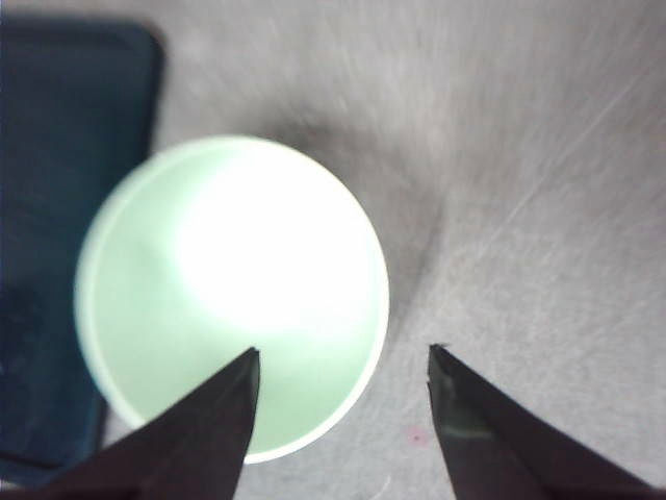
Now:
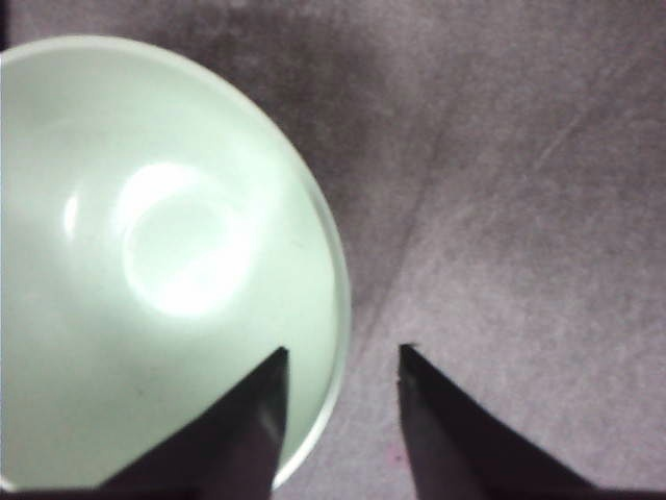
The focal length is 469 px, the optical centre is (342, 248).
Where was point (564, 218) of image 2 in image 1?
[528, 255]
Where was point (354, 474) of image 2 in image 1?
[382, 452]
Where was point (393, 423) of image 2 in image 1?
[412, 409]
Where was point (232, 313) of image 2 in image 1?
[295, 323]
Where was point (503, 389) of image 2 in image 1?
[493, 381]
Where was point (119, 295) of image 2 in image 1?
[213, 311]
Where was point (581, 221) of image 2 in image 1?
[540, 258]
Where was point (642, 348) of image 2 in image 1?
[591, 349]
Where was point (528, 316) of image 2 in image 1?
[508, 325]
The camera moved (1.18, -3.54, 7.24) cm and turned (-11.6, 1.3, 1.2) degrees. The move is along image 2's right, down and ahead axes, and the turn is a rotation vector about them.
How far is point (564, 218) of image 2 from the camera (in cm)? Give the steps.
Match in image 1: (528, 255)
Lens distortion: small
Corrected for the turn = (528, 255) rotated by (11.6, -1.3, -1.2) degrees = (518, 155)
Shift in y = 155 - 218 = -63 px
Pixels from centre = 155 - 248 = -93 px
Depth = (focal length * move down - pixels from centre * move ahead) / shift = (469 * (-3.54) - (-93) * 7.24) / (-63) = (-1660.26 - (-673.32)) / (-63) = -986.94 / (-63) = 15.7 cm
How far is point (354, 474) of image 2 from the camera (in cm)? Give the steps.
Match in image 1: (382, 452)
Lens distortion: small
Corrected for the turn = (382, 452) rotated by (11.6, -1.3, -1.2) degrees = (372, 346)
Shift in y = 346 - 474 = -128 px
Pixels from centre = 346 - 248 = 98 px
Depth = (focal length * move down - pixels from centre * move ahead) / shift = (469 * (-3.54) - 98 * 7.24) / (-128) = (-1660.26 - 709.52) / (-128) = -2369.78 / (-128) = 18.5 cm
